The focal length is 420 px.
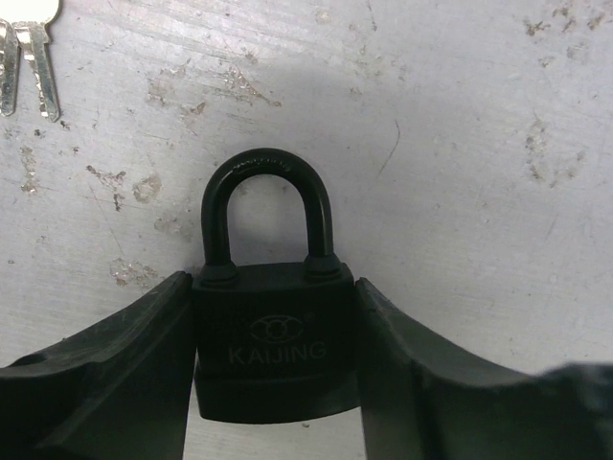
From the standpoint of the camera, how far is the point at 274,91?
0.435 feet

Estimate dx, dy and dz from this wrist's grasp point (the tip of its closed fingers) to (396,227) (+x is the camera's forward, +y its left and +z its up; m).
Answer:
(0.001, -0.043, 0.020)

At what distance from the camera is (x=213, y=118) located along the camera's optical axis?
0.438ft

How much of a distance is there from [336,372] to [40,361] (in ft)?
0.286

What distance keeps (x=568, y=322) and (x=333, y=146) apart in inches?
4.70

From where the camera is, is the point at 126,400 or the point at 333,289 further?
the point at 333,289

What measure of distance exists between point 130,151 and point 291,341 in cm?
8.1

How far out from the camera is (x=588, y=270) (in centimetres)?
16.2

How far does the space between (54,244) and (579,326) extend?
20.4 centimetres

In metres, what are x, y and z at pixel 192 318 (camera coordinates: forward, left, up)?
(0.127, 0.035, -0.027)

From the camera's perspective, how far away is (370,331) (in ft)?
0.342

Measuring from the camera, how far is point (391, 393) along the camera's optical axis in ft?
0.272

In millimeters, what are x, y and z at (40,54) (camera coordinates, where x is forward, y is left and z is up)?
(122, 81, 54)

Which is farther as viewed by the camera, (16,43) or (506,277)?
(506,277)

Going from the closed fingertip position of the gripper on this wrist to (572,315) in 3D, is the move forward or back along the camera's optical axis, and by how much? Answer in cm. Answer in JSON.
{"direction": "forward", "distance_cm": 1.9}

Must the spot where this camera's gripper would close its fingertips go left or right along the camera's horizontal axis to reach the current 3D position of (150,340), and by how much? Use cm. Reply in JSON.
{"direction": "left", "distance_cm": 2.4}

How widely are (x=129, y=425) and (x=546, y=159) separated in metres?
0.151

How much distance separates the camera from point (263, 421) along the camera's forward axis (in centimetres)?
13.4

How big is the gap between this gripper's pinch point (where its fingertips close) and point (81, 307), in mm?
72

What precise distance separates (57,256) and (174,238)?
4.2cm

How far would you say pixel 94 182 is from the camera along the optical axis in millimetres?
136

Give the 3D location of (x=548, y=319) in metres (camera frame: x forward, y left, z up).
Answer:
(0.167, -0.096, -0.036)

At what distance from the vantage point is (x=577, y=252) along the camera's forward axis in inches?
6.27

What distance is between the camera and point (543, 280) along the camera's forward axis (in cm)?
16.2

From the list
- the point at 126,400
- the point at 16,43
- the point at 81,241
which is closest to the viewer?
the point at 126,400

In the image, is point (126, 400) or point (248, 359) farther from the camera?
point (248, 359)

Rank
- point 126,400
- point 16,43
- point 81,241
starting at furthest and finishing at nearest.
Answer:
1. point 81,241
2. point 16,43
3. point 126,400
